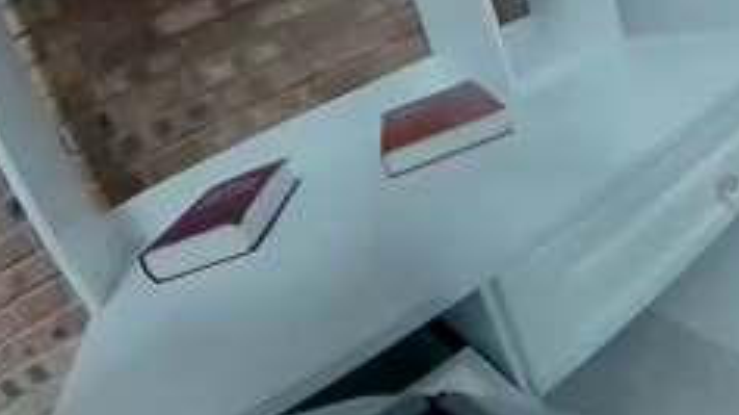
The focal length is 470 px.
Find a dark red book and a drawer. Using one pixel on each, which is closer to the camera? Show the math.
Dark red book: at (463, 120), depth ≈ 60.0 cm
Drawer: at (565, 301), depth ≈ 39.3 cm
Comparison: 39.3 < 60.0
Answer: drawer
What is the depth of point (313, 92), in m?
0.92
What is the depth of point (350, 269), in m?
0.41
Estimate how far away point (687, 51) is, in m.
0.67
